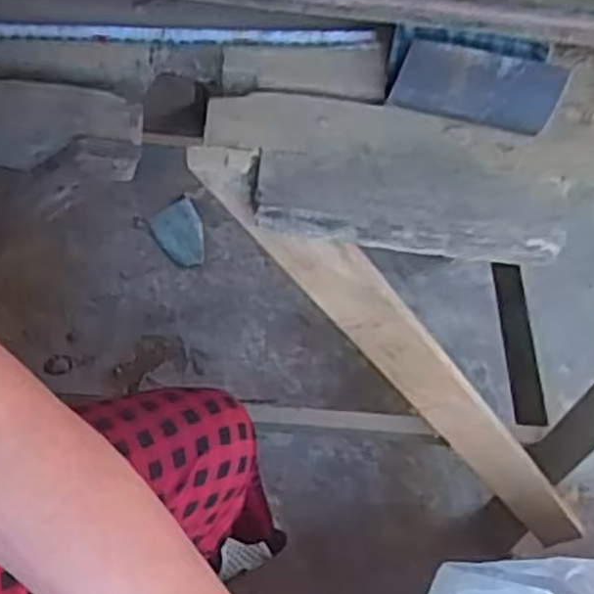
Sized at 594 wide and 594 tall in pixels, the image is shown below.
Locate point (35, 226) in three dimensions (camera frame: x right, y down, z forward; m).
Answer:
(-0.427, -0.116, 1.230)

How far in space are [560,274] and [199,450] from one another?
111.7 centimetres

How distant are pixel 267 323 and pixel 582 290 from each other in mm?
595

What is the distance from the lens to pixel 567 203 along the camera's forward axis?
0.558 m

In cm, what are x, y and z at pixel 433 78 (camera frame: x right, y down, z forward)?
(8.2, -13.9, 56.2)

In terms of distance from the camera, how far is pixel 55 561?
0.959 feet

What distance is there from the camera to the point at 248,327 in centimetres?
123.9

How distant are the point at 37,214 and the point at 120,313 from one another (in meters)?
0.711

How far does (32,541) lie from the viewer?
0.288 m

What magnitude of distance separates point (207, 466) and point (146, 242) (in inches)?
32.52

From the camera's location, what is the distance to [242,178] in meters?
0.520

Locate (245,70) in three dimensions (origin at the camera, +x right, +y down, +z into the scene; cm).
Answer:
(-4.2, -15.7, 57.9)

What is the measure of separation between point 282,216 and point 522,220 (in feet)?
0.488

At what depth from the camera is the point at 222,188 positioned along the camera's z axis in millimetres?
526

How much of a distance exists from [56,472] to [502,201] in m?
0.358

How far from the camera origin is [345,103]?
1.873 ft

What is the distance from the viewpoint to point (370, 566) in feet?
3.473

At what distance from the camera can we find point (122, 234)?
4.279 ft
